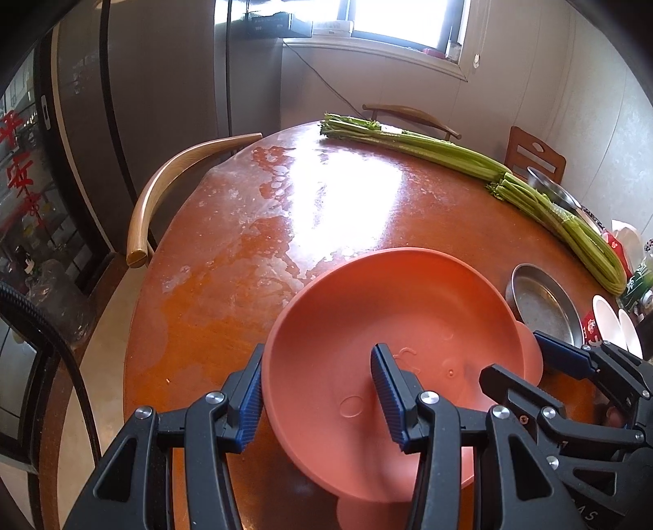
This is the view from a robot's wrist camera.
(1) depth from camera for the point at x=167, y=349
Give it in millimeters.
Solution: 151 millimeters.
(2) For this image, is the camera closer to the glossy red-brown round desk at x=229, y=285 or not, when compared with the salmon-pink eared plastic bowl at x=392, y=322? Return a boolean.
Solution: False
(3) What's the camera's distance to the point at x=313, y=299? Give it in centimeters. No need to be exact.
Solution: 13 centimeters.
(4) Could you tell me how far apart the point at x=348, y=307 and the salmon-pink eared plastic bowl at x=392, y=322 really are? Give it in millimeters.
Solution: 30 millimeters.
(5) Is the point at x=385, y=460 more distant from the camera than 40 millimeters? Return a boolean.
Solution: True
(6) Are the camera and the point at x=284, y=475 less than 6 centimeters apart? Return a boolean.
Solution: False
